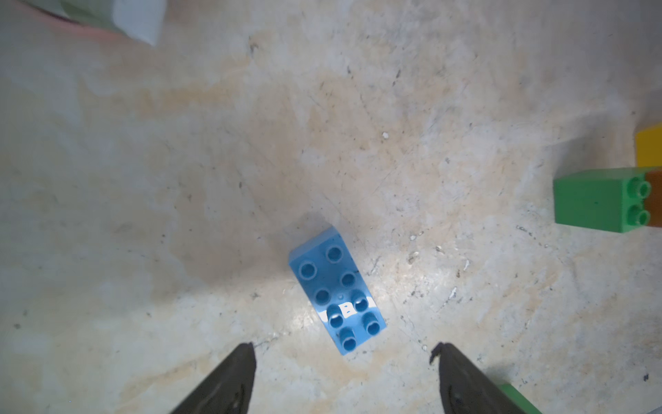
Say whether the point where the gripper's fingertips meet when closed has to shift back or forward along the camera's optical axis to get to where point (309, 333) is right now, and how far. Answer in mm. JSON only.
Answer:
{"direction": "forward", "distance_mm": 52}

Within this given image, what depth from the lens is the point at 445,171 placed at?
0.490ft

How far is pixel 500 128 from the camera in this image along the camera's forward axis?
153 mm

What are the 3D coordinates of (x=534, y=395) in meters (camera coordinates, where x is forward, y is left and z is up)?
(0.194, -0.167, -0.141)

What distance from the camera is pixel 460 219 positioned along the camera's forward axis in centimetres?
15.6

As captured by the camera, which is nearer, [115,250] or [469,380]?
[469,380]

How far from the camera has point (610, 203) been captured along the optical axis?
135 mm

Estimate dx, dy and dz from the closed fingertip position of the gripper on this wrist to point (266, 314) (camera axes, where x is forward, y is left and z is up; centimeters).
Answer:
(4.5, 4.3, -0.5)

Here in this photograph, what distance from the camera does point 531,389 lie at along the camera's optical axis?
7.59 inches

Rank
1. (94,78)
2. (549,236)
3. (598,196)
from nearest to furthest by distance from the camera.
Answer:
(94,78) → (598,196) → (549,236)

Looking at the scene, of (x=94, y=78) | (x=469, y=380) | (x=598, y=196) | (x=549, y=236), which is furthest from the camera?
(x=549, y=236)

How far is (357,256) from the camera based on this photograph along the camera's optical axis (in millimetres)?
146

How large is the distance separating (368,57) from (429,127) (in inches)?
2.07

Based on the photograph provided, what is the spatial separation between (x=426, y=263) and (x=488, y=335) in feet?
0.263

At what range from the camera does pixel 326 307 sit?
12.8 centimetres

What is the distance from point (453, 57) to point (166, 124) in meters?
0.165

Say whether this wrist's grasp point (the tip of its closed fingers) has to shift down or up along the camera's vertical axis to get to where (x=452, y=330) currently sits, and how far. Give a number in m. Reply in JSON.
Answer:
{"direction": "down", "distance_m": 0.027}

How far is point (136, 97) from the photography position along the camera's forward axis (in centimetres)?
11.2

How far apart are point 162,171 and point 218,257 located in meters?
0.050

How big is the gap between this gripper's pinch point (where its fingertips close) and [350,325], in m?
0.039

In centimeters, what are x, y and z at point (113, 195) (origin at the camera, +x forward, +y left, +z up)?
(11.6, 11.3, 1.0)

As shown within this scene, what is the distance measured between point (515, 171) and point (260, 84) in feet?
0.564

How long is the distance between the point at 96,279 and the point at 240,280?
0.071 m

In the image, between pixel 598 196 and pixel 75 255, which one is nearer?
pixel 75 255

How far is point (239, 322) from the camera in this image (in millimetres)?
137

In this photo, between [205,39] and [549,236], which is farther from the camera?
[549,236]

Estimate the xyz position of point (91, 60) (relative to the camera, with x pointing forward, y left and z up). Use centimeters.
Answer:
(10.7, 11.4, 6.8)
